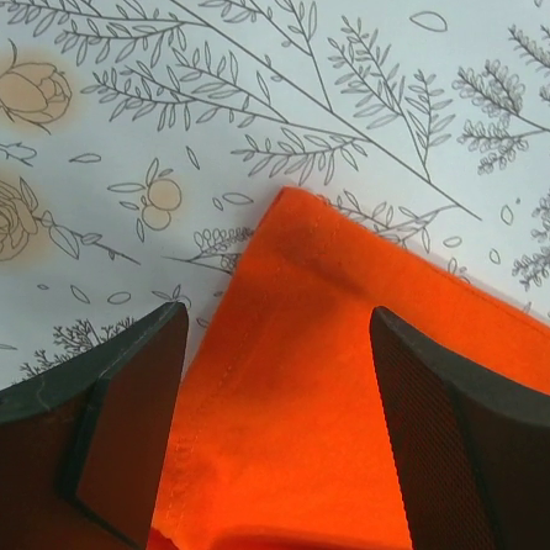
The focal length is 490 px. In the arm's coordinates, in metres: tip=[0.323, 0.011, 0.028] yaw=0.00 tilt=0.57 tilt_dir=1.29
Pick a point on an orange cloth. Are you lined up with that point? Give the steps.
Orange cloth: pixel (279, 463)
Where the gripper would land: (268, 299)
Error right in the image ≈ 0.005 m
Error up in the image ≈ -0.071 m
Image right, in the arm's axes = (cos(yaw), sin(yaw)) = (cos(0.00), sin(0.00)) = (1.000, 0.000)
Image up, in the arm's axes = (-sin(yaw), cos(yaw)) = (0.000, 1.000)
Move = error right × image right + error up × image up = 0.005 × (1.000, 0.000) + (-0.071) × (0.000, 1.000) = (0.005, -0.071) m
Goal = tip + move = (0.323, 0.011) + (0.005, -0.071) = (0.328, -0.060) m
Distance to move = √(0.005² + (-0.071)²) = 0.071 m
Lined up (within 0.02 m)? 0.071 ≥ 0.02, so no
